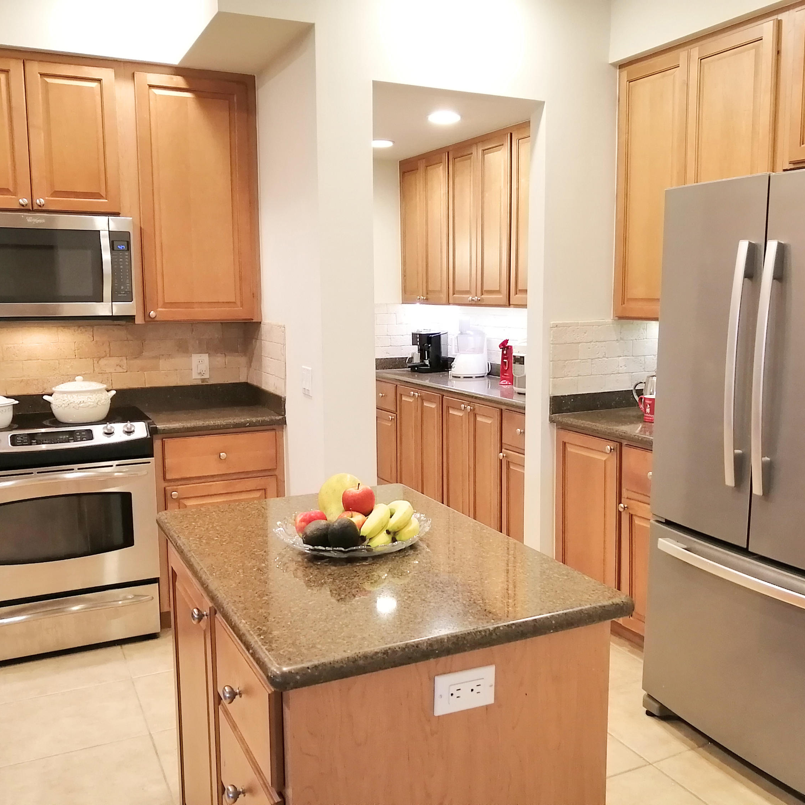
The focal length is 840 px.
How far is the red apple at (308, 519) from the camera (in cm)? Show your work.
Endpoints: (295, 530), (324, 513)
Actual span: about 7.4 cm
Span in the image = sqrt((324 - 295)^2 + (530 - 513)^2) = 34 px
Depth = focal length * actual span / span in the image = 840 * 7.4 / 34 = 182.8 cm
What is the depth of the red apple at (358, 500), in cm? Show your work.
Endpoints: (342, 500), (375, 500)
Actual span: about 7.2 cm
Span in the image = 375 - 342 = 33 px
Depth = focal length * actual span / span in the image = 840 * 7.2 / 33 = 183.3 cm
